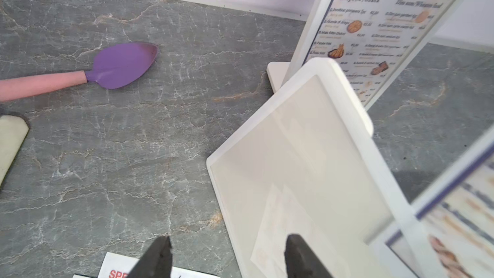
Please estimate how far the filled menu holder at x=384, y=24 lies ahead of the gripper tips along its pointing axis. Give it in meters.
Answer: 0.214
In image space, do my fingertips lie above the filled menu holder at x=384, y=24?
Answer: No.
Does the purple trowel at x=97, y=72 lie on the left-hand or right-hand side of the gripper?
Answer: left
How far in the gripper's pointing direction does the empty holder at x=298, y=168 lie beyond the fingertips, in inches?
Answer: 3.2
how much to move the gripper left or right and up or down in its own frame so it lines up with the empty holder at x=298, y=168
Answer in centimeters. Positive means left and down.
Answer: [-6.0, 2.2]
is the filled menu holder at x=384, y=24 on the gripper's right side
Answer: Yes.
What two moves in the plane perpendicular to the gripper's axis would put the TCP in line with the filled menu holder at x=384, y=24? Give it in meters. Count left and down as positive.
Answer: [-0.185, -0.068]
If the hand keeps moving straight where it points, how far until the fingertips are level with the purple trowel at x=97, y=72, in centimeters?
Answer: 27.6
